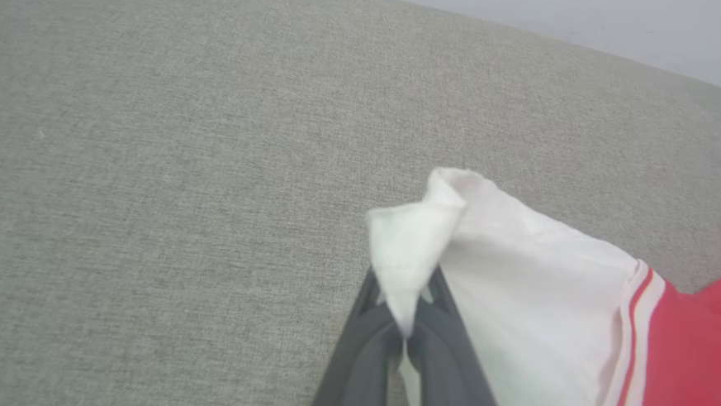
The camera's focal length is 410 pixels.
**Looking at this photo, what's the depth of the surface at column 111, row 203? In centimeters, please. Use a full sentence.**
The range from the camera to the surface at column 111, row 203 is 19.9 centimeters.

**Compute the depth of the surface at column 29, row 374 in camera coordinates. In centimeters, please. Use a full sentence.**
The camera sees the surface at column 29, row 374 at a depth of 15.5 centimeters.

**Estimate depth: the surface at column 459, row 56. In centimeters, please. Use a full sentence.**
In this image, the depth of the surface at column 459, row 56 is roughly 32.7 centimeters.

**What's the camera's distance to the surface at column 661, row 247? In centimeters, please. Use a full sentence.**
The surface at column 661, row 247 has a depth from the camera of 22.1 centimeters.

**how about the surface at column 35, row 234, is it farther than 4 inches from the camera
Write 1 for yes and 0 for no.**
1

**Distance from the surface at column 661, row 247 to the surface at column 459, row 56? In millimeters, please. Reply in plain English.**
Straight-line distance, the surface at column 459, row 56 to the surface at column 661, row 247: 208 millimeters.

